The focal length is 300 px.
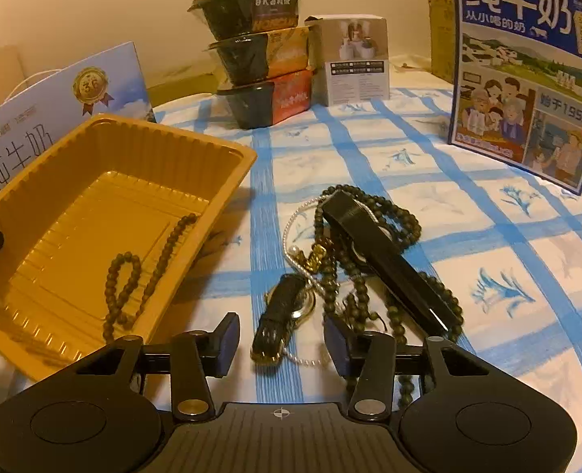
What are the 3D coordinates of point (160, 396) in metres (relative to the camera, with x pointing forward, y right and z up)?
(0.154, -0.080, -0.098)

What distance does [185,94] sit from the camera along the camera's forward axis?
0.714 m

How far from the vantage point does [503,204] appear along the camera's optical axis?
0.872 ft

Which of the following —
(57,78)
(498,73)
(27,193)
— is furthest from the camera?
(498,73)

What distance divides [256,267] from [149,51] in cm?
109.9

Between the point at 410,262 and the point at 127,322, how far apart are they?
0.224 meters

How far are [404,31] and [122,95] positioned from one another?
110.3 cm

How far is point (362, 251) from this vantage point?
0.714 ft

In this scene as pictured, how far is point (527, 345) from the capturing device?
0.149 metres

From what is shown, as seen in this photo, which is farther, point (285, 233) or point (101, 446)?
point (285, 233)

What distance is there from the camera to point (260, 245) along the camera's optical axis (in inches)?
10.18

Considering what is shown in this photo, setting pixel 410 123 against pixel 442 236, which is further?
pixel 410 123

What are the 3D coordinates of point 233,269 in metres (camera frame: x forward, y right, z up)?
(0.240, -0.046, -0.026)

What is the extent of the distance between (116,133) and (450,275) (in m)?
0.364

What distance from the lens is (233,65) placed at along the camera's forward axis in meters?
0.435

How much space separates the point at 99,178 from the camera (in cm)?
30.2

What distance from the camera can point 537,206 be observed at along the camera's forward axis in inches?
10.08

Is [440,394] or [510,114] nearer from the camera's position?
[440,394]

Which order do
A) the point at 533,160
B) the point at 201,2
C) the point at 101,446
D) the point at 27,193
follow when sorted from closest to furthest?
the point at 101,446 → the point at 27,193 → the point at 533,160 → the point at 201,2

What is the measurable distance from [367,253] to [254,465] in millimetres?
184

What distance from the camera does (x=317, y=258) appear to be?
0.735ft

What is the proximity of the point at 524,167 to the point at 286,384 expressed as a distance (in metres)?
0.404

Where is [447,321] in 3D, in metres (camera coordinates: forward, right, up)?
(0.165, 0.098, -0.052)
